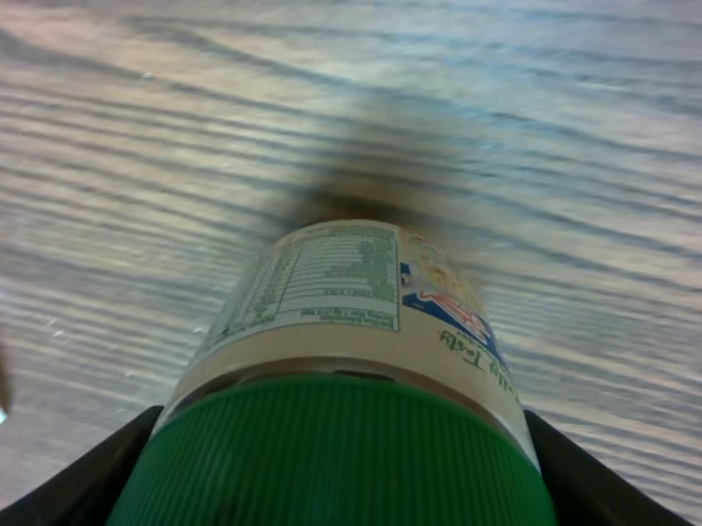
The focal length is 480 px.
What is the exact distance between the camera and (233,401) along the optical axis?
0.064 m

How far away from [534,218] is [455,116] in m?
0.035

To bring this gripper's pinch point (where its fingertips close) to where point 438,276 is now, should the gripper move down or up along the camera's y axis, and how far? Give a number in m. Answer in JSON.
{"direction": "up", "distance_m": 0.032}

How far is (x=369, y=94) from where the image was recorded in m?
0.128

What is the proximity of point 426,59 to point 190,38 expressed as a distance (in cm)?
6.5

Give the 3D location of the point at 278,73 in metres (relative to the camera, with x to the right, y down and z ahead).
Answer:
(-0.020, -0.052, 0.129)

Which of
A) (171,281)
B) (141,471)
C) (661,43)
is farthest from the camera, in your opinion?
(171,281)

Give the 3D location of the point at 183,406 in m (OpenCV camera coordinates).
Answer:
(-0.024, 0.021, 0.069)

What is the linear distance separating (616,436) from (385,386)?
10.8 centimetres

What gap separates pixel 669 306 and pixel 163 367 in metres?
0.149

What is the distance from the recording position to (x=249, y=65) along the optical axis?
130mm

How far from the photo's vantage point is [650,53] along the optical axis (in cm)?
11.9

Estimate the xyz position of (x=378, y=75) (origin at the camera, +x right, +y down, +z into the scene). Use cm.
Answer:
(0.7, -5.0, 12.7)

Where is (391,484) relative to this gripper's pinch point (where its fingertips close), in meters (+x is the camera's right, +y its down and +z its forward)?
(0.006, -0.009, -0.042)

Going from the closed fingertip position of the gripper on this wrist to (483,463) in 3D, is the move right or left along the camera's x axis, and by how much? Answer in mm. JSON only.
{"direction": "right", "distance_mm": 18}

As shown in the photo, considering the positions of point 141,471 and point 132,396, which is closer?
point 141,471

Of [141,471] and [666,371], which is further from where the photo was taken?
[666,371]

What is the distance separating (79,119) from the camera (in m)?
0.137

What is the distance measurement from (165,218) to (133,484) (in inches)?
3.66

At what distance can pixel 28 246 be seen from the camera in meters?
0.146

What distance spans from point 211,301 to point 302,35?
0.263ft

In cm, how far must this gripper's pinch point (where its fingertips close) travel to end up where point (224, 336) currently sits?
3.3

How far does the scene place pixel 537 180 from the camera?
0.127m

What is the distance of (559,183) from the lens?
0.127 meters

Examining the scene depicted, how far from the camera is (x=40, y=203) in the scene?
5.64 inches

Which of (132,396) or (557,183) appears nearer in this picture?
(557,183)

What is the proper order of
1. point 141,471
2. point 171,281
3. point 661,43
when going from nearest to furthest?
point 141,471 < point 661,43 < point 171,281
